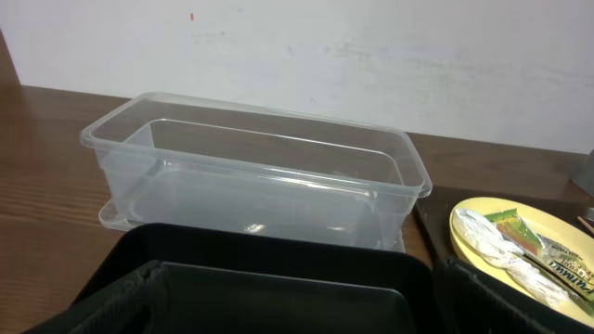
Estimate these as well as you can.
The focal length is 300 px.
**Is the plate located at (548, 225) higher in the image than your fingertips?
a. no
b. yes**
b. yes

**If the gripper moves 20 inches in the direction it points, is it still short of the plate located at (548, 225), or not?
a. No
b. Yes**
a. No

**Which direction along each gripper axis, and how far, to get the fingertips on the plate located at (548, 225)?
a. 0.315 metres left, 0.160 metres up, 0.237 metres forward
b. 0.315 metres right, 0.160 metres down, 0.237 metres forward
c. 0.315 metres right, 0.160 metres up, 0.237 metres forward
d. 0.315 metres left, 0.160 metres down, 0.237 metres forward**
b. 0.315 metres right, 0.160 metres down, 0.237 metres forward

